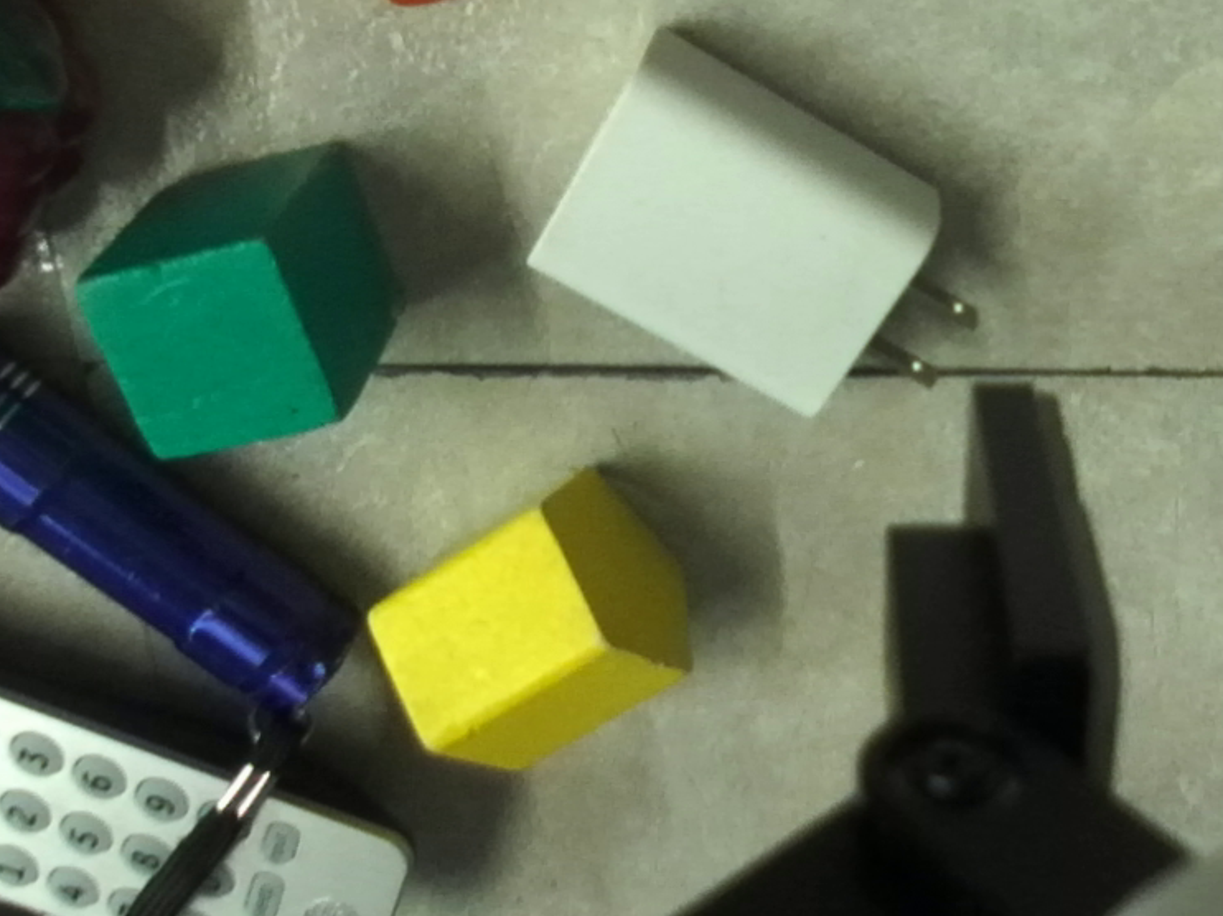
Q1. Trimming a strip off just one side edge, which side, left or right, would you crop to cut out the white plug but keep the yellow block seen at 528,640?
A1. right

Q2. Looking from the bottom of the picture upward, is the white plug seen earlier than the yellow block seen at 528,640?
A2. no

Q3. Swiping on a touchscreen showing this image from the white plug straight over to the yellow block seen at 528,640, would the swipe go right or left?
A3. left

